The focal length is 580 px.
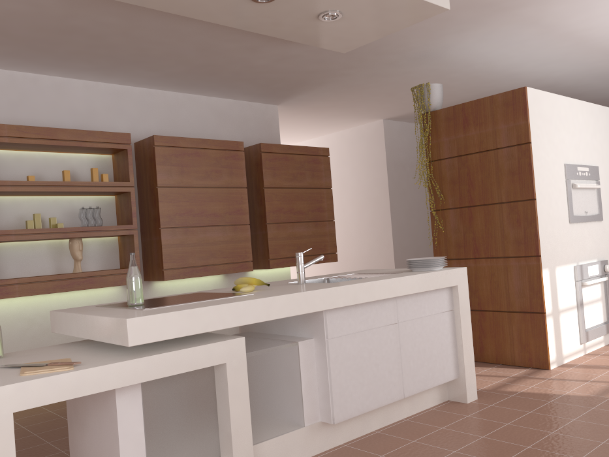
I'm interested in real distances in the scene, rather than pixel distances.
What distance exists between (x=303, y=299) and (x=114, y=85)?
3.25m

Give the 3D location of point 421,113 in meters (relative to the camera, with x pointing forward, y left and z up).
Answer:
(4.68, -0.95, 0.93)

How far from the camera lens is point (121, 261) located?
4.78m

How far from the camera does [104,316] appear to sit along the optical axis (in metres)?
2.22

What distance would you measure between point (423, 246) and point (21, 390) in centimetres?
632

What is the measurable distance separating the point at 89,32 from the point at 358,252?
4.71 metres

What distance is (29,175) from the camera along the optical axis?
4.40m

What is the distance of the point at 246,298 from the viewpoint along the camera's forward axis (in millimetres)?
2498

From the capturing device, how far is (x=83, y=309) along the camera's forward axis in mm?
2588

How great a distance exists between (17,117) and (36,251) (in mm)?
1031

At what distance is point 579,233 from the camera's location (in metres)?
4.48

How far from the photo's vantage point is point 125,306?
2.52 metres

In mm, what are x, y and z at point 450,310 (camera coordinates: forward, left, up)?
(3434, -871, -488)

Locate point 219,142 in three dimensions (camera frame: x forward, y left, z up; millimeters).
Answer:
(5194, 759, 768)

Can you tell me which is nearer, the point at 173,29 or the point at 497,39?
the point at 173,29

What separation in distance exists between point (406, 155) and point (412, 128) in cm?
41

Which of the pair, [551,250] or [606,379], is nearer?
[606,379]

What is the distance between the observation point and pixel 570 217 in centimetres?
437

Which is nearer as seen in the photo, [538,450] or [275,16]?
[538,450]

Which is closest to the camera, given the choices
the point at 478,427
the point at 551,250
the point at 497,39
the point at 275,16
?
the point at 478,427

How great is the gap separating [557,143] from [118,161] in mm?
3446

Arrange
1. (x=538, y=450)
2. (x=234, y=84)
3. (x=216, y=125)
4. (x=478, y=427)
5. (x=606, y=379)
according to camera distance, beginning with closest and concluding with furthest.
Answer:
(x=538, y=450), (x=478, y=427), (x=606, y=379), (x=234, y=84), (x=216, y=125)

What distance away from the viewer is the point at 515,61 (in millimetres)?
5190
